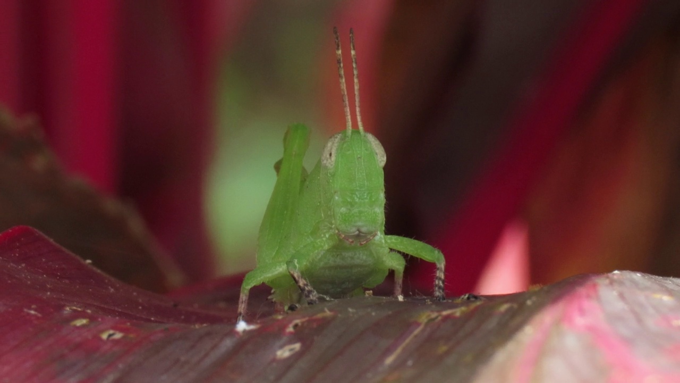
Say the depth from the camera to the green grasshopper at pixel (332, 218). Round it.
6 cm.
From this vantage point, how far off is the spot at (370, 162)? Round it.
6 cm.
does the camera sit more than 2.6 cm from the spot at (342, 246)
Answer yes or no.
Yes.
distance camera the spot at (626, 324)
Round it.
4 cm.
